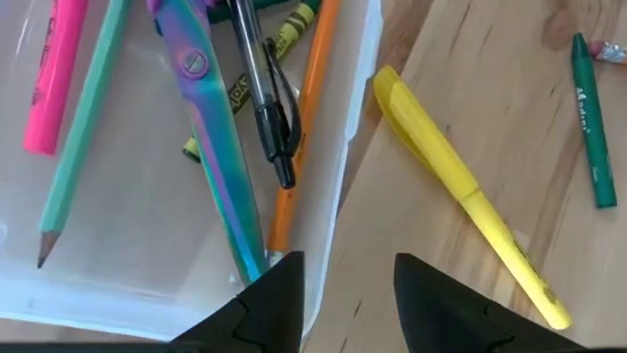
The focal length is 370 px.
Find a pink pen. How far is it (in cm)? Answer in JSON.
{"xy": [63, 22], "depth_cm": 13.1}
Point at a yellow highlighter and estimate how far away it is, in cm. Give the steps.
Pixel: (414, 126)
Edge pixels: (376, 75), (565, 328)
Size in the image = sqrt((565 - 376)**2 + (328 - 75)**2) = 316 px
Real size ~ 13.7 cm
Distance from the camera = focal length * real size / size in the image = 370 * 13.7 / 316 = 16.0 cm
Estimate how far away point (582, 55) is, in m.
0.181
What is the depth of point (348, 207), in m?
0.155
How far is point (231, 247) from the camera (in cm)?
13.3
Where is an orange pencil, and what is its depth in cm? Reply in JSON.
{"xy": [278, 244], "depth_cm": 14.3}
